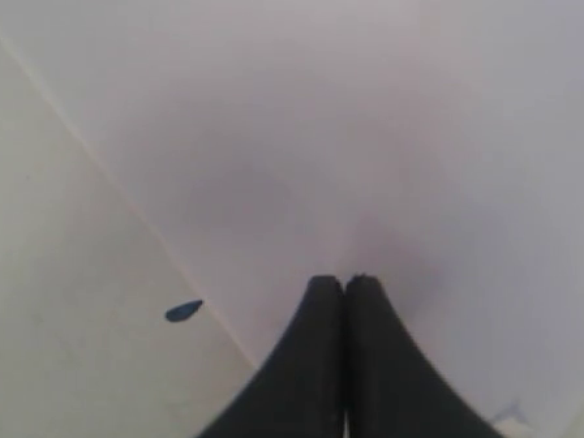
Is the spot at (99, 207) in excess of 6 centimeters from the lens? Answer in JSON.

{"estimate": true}

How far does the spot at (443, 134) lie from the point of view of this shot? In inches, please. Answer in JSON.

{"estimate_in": 5.9}

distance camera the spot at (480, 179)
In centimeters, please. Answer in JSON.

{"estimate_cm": 15.0}

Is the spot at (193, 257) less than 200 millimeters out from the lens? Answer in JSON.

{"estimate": true}

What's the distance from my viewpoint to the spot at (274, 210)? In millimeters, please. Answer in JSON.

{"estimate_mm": 136}

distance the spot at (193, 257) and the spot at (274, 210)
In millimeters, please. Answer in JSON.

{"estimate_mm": 19}

